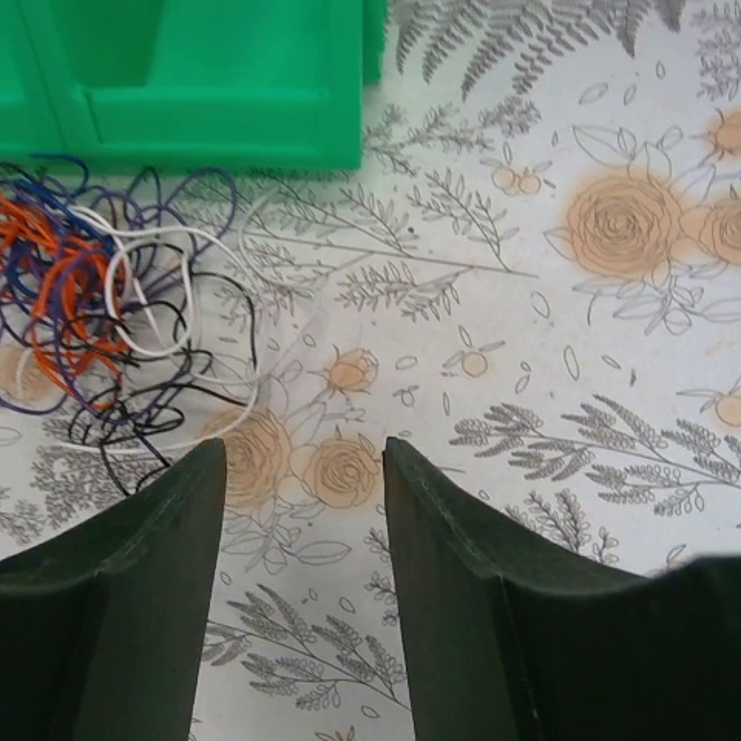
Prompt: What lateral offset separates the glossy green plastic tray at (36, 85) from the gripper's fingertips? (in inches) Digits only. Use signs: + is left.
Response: 4.1

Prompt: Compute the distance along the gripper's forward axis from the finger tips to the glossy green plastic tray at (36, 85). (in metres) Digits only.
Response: 0.151

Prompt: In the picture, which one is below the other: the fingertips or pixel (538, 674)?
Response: pixel (538, 674)

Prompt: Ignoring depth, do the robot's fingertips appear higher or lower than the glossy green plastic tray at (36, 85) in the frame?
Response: lower

